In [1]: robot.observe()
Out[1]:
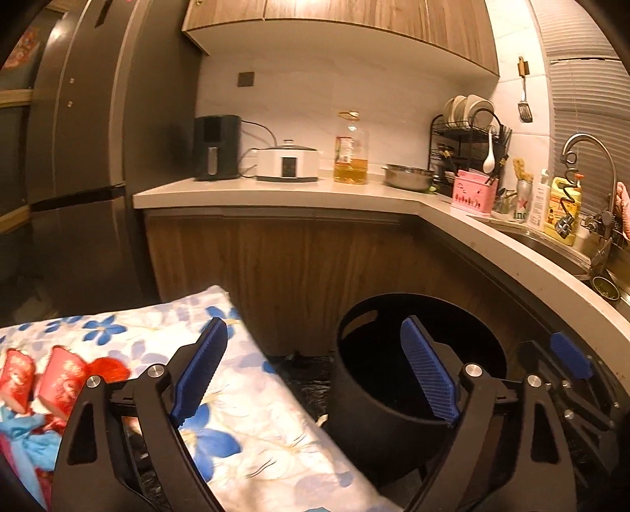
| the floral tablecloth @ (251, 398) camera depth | 25.6 centimeters |
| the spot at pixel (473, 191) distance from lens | 65.9 centimeters |
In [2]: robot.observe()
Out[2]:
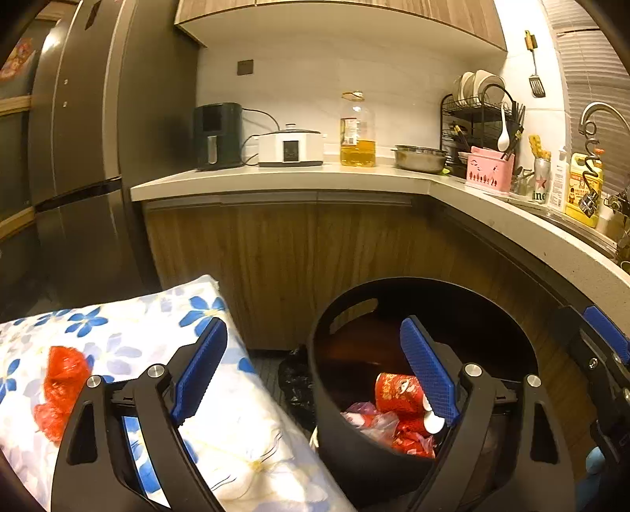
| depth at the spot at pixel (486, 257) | 42.8 centimeters |
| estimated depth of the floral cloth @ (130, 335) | 27.3 centimeters |
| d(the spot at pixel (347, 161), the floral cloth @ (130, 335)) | 96.4 centimeters |
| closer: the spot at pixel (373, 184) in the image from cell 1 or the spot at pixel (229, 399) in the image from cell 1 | The spot at pixel (229, 399) in the image from cell 1 |
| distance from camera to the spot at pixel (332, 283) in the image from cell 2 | 81.3 centimeters |
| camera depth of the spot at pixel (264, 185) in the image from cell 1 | 79.8 centimeters |
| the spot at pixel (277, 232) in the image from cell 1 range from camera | 77.0 centimeters |
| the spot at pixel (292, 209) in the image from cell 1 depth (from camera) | 74.7 centimeters |
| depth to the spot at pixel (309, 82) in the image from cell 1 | 103.1 centimeters |
